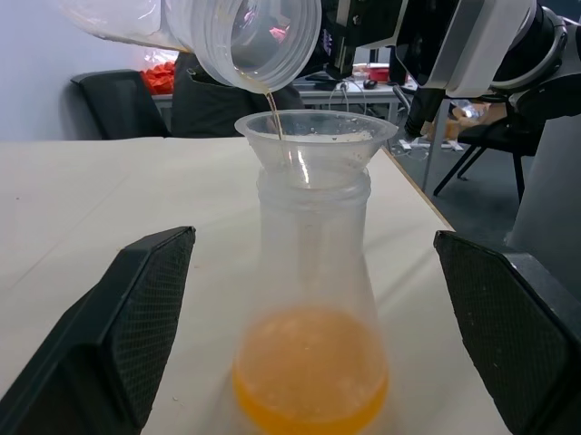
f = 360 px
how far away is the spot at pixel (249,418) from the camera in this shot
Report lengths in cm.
17.0 cm
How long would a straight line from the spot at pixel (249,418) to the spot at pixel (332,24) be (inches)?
7.2 in
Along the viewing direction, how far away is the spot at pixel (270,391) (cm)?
17.8 cm
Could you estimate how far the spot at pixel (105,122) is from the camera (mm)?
927 mm
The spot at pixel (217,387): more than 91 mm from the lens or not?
Yes
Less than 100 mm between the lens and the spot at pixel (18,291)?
No
